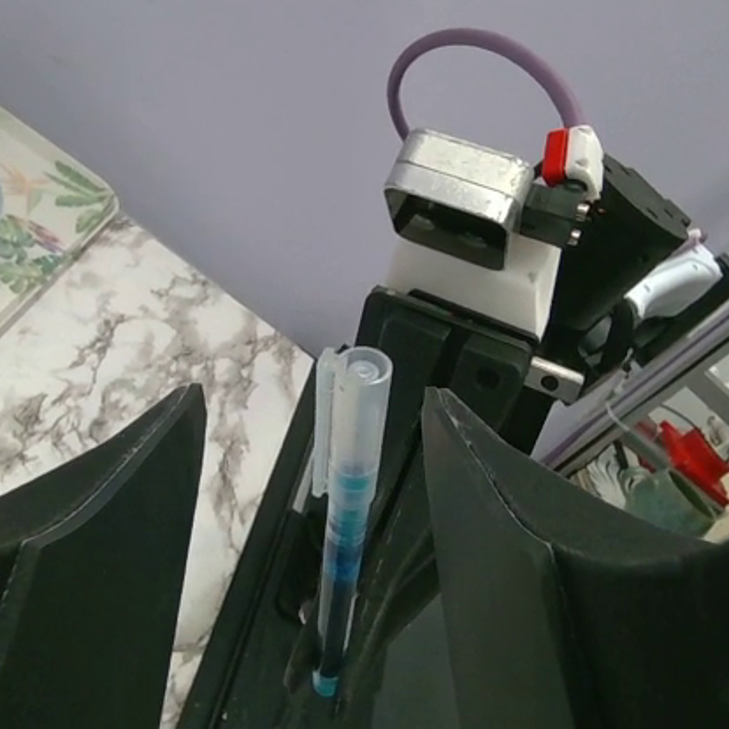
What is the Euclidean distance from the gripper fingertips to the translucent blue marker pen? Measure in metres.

approx. 0.019 meters

